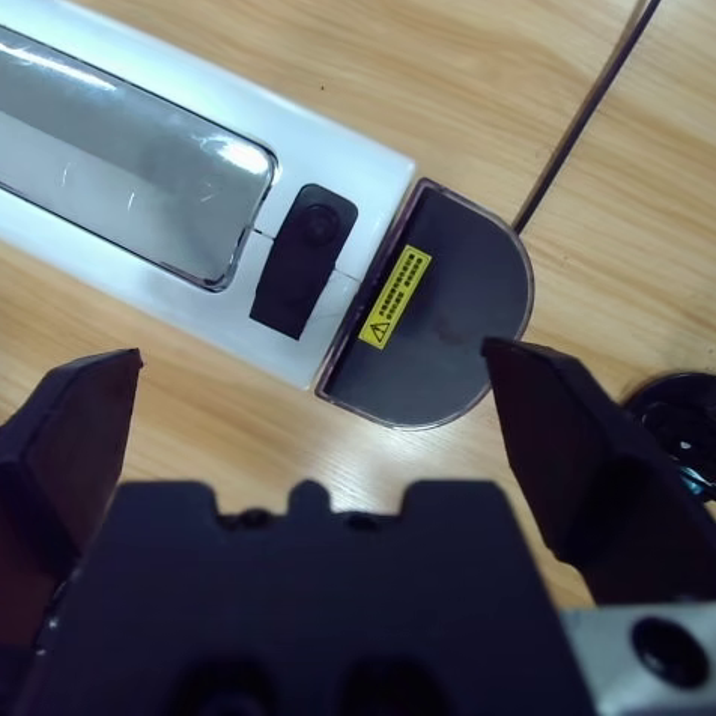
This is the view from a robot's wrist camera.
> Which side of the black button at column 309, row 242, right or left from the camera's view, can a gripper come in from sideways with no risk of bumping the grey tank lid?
left
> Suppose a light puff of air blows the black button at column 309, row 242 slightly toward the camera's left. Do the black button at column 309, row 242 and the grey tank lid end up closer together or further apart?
further apart
